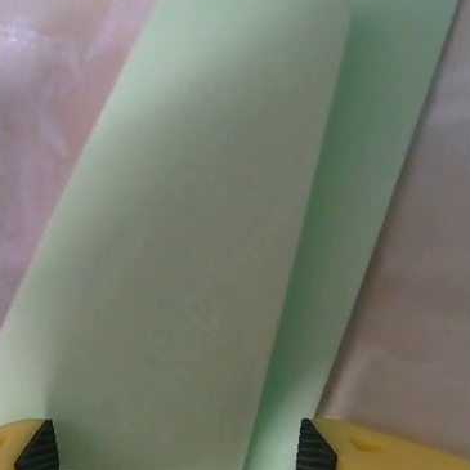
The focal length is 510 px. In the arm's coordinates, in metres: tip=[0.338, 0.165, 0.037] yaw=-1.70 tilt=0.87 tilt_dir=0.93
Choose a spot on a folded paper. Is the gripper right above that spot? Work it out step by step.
Folded paper: pixel (214, 260)
Spot straight below the gripper: (210, 430)
Error right in the picture ≈ 0.004 m
Error up in the picture ≈ 0.034 m
Picture right, in the arm's axes = (cos(yaw), sin(yaw)) = (cos(-1.70), sin(-1.70)) = (-0.129, -0.992)
Picture up, in the arm's axes = (-sin(yaw), cos(yaw)) = (0.992, -0.129)
Move = error right × picture right + error up × picture up = 0.004 × (-0.129, -0.992) + 0.034 × (0.992, -0.129) = (0.033, -0.008) m
Goal = tip + move = (0.338, 0.165) + (0.033, -0.008) = (0.371, 0.157) m
Length of the move = √(0.033² + (-0.008)²) = 0.034 m
Lined up (within 0.02 m)? 0.034 ≥ 0.02, so no
